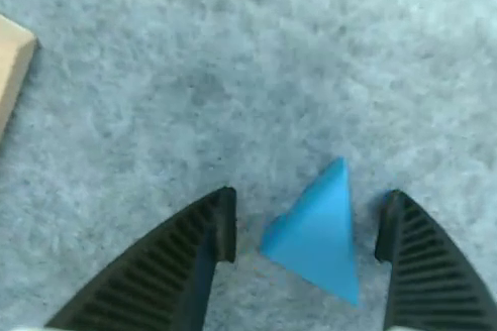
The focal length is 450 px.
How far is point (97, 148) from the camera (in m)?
0.117
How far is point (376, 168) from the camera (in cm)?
11.4
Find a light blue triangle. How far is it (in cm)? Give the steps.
Position in the image: (308, 239)
Edges: (262, 240), (352, 231)
Size in pixels = √((352 − 262)² + (240 − 231)²) = 90 px
Actual size ≈ 2.4 cm
Depth = focal length × actual size / size in pixels = 450 × 2.4 / 90 = 12.0 cm
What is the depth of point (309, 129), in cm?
11.1
